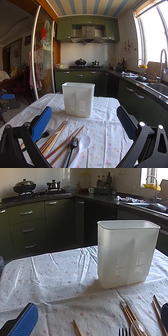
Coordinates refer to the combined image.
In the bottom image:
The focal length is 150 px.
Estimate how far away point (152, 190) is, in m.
1.411
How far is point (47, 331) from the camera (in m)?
0.258
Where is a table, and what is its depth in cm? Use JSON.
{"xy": [42, 279], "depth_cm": 39.6}
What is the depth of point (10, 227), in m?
1.521
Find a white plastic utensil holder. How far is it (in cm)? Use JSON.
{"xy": [127, 253], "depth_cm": 33.4}
